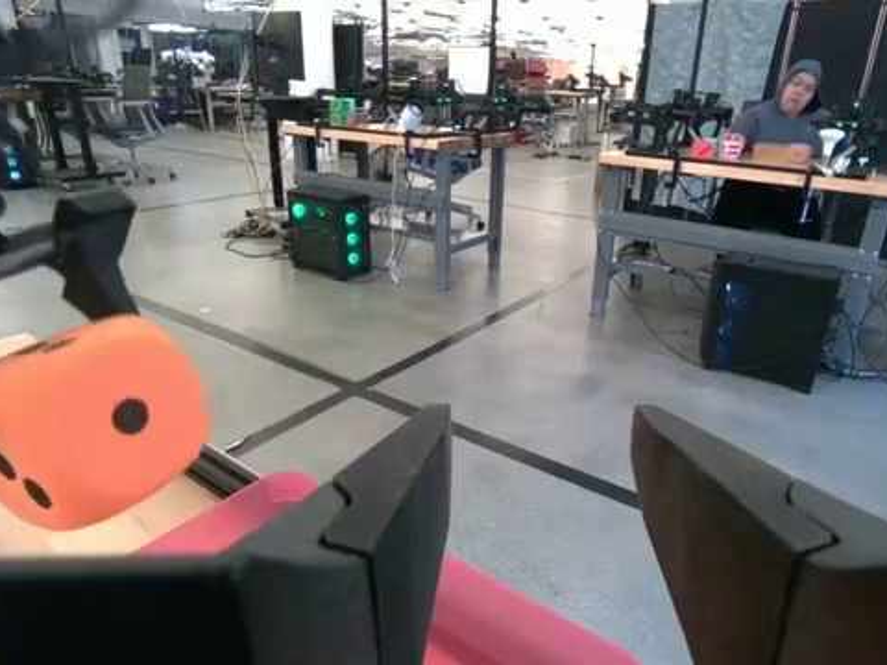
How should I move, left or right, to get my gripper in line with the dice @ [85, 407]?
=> Left
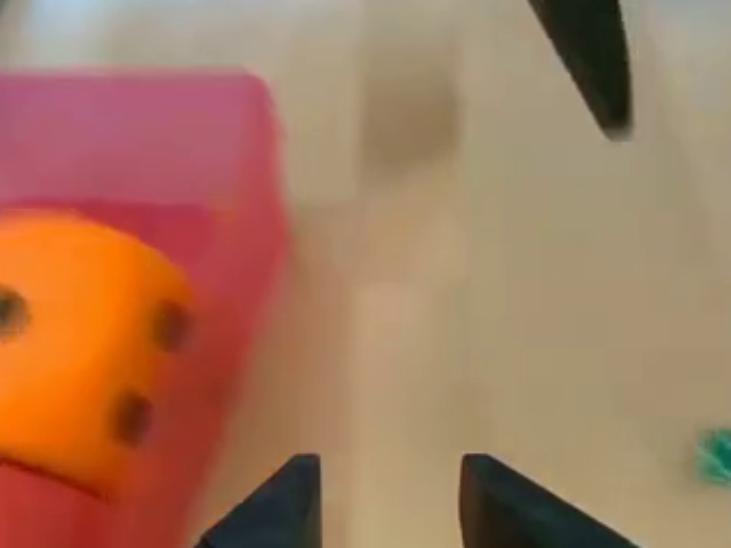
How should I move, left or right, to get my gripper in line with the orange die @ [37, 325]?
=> Left
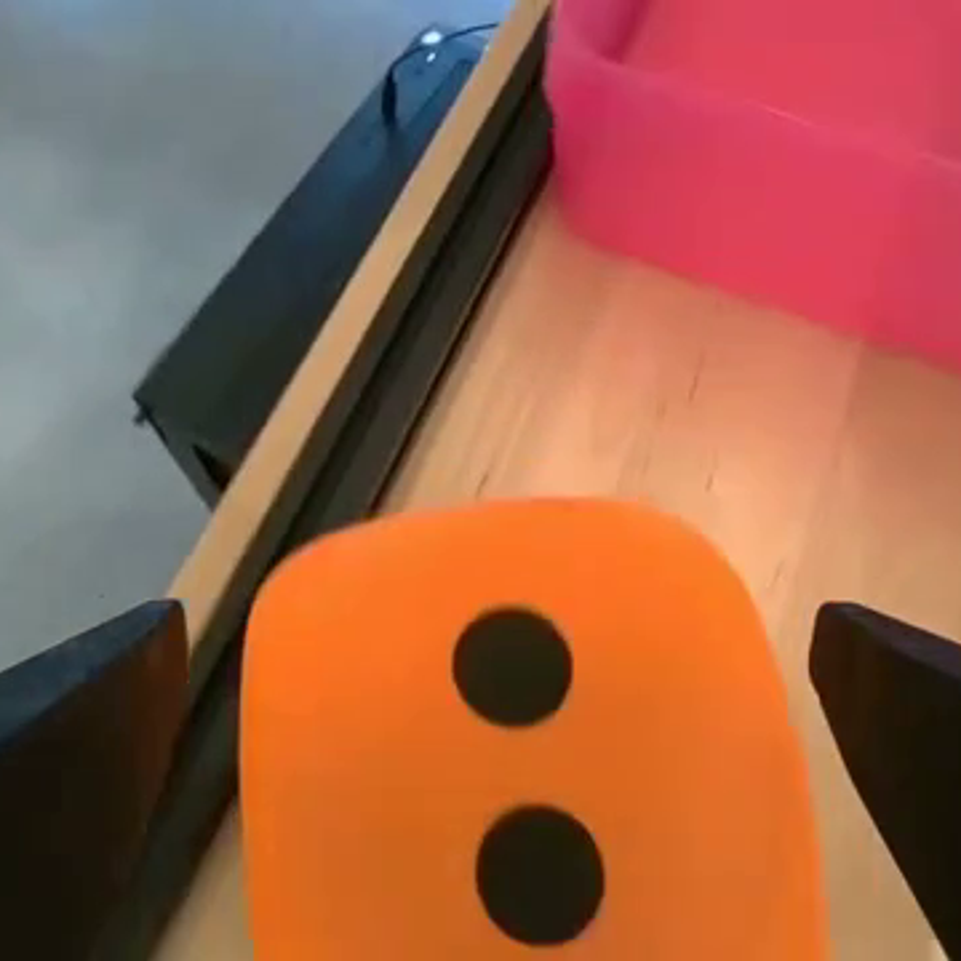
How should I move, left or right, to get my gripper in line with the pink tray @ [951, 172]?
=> Right
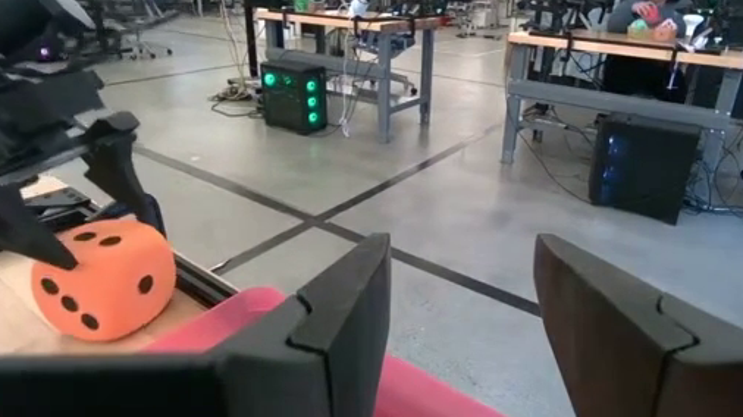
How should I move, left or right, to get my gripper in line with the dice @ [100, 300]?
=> Left
